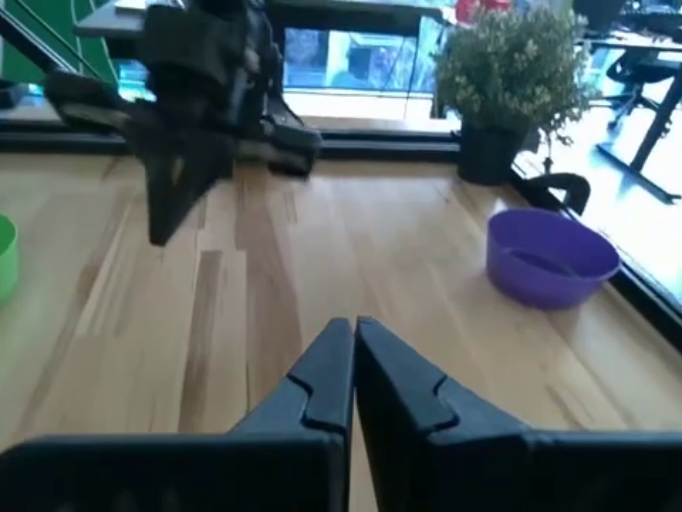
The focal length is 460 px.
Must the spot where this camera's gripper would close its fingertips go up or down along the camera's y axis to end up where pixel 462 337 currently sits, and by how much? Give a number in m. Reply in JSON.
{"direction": "down", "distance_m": 0.049}

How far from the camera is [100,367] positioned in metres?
0.316

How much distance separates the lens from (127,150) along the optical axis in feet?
1.943

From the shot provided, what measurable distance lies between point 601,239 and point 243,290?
0.346m

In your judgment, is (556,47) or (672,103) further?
(672,103)

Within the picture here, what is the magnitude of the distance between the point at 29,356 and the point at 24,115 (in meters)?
0.472

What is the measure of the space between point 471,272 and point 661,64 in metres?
3.670

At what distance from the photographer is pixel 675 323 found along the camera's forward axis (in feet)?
1.347

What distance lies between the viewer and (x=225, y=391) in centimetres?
31.5

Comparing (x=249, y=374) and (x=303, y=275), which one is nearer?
(x=249, y=374)

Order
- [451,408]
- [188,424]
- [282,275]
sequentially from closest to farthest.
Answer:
[451,408], [188,424], [282,275]

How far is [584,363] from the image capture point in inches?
15.11

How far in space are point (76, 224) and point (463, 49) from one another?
0.474 m

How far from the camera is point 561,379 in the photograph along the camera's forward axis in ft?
1.201

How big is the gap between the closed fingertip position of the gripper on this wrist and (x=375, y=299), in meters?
0.309

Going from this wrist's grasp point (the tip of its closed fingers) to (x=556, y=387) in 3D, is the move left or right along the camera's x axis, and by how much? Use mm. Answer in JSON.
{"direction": "right", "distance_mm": 159}

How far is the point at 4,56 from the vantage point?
113.39 inches

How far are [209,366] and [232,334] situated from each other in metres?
0.035

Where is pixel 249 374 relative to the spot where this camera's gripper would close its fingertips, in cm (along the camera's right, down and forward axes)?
(-7.1, 6.8, 22.1)

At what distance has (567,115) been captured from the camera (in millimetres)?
530

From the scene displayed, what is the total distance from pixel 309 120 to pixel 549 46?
1.211ft

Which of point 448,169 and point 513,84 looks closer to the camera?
point 513,84

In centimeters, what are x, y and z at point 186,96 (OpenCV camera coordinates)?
(-10.0, -10.3, 29.1)

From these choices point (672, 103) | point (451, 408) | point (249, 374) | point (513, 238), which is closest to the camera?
point (451, 408)

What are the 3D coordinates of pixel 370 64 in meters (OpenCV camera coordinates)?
(0.203, -1.374, 3.317)

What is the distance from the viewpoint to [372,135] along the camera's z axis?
70.3 centimetres

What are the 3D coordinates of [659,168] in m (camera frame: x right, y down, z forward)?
(2.081, -0.572, 3.118)
